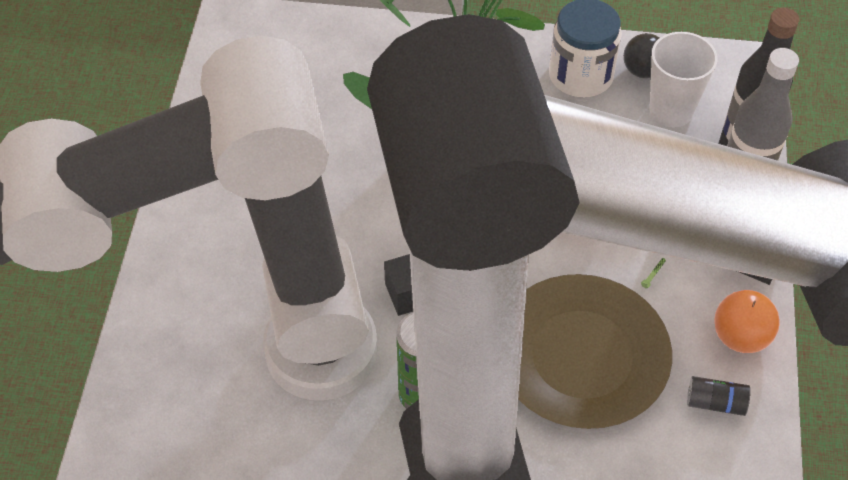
the surface at (755, 149) camera range - 1.4 m
nearer to lens (the surface at (93, 140) / the battery at (718, 395)) - the surface at (93, 140)
the ball at (640, 54) camera depth - 1.6 m
